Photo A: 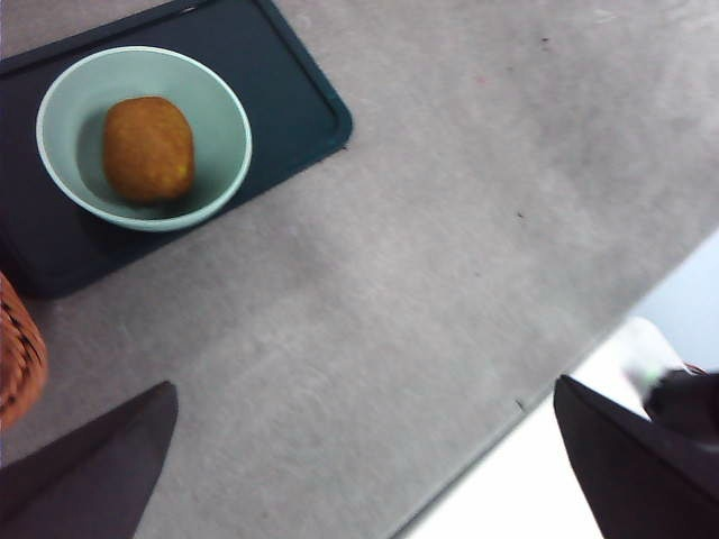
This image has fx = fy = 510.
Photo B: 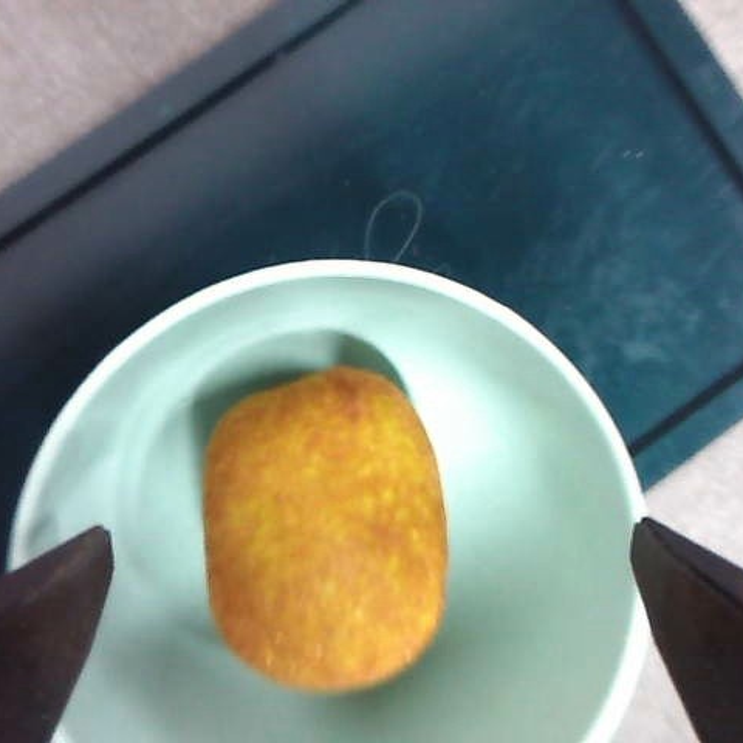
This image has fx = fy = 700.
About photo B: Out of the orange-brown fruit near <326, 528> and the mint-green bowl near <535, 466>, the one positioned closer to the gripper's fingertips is the orange-brown fruit.
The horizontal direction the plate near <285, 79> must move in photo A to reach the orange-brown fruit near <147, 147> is left.
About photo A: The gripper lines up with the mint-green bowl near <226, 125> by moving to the left.
